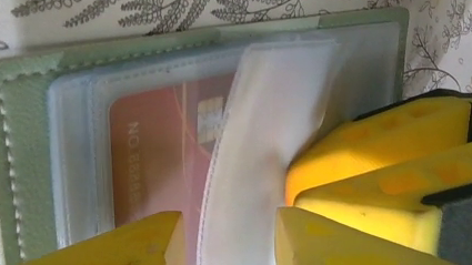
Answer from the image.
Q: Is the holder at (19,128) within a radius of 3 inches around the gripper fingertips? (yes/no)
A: yes
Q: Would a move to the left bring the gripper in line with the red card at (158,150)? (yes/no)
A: yes
